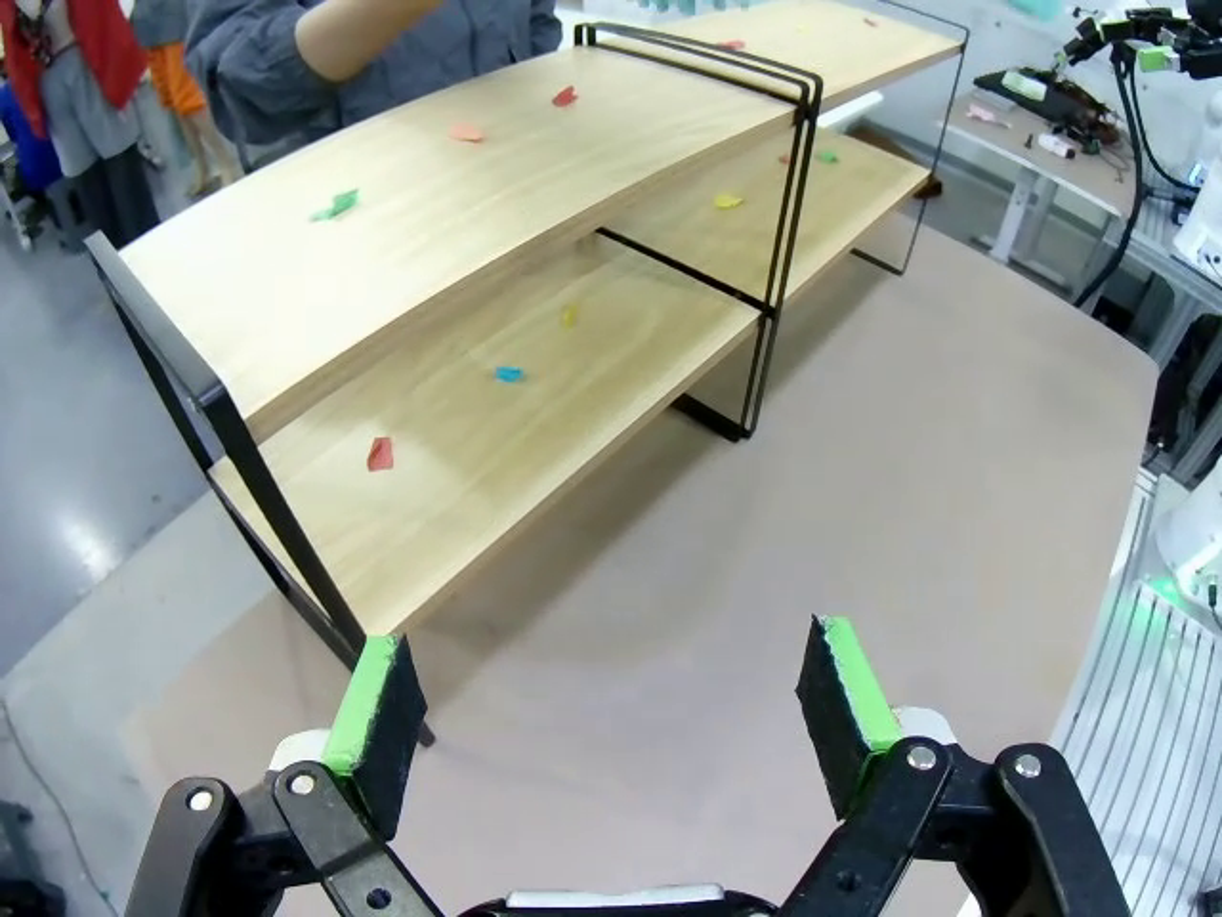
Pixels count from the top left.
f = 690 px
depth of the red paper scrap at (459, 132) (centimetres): 36.4
